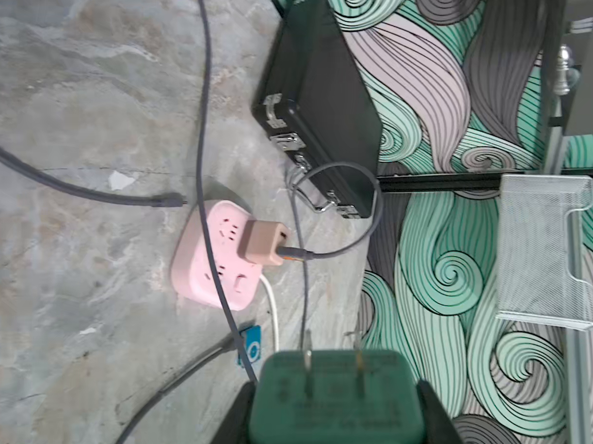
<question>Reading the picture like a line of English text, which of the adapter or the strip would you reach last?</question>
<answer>The adapter.</answer>
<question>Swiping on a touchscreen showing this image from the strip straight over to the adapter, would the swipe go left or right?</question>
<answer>Right.</answer>
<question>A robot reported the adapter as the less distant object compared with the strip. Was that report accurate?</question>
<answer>Yes.</answer>
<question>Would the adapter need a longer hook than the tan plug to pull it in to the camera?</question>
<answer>No.</answer>
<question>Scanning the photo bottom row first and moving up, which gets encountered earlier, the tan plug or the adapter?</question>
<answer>The adapter.</answer>
